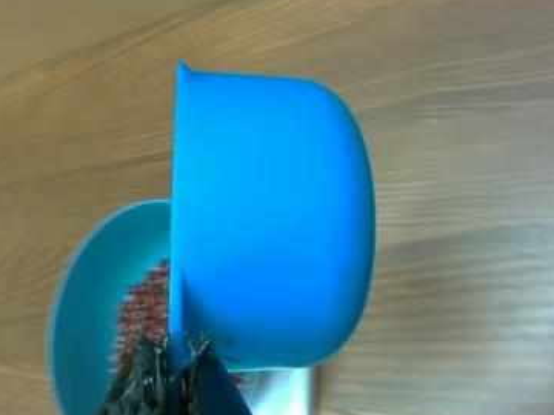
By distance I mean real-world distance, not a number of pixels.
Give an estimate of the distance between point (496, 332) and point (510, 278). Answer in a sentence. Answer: The distance is about 3.3cm.
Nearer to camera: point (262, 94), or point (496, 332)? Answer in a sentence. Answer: That's point (262, 94).
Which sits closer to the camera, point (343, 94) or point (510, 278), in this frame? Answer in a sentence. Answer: The nearer one is point (510, 278).
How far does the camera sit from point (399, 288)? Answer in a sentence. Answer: I'd estimate 35.4cm.
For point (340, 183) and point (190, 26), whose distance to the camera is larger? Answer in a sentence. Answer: Point (190, 26) is further.
